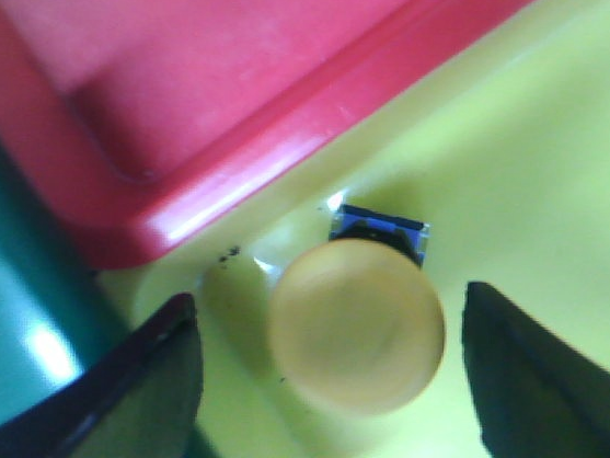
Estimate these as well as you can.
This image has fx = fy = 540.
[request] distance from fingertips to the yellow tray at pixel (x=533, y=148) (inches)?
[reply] It's 3.8 in.
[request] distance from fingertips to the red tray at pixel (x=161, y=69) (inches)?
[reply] It's 4.5 in.
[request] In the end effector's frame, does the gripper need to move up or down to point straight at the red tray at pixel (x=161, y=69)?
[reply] Move up.
